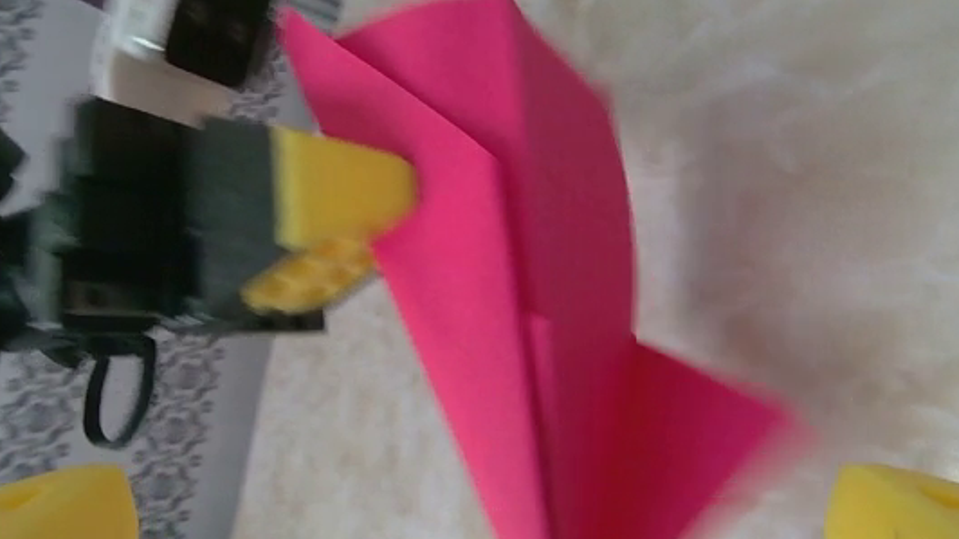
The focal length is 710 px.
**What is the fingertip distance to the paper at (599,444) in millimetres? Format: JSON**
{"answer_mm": 91}

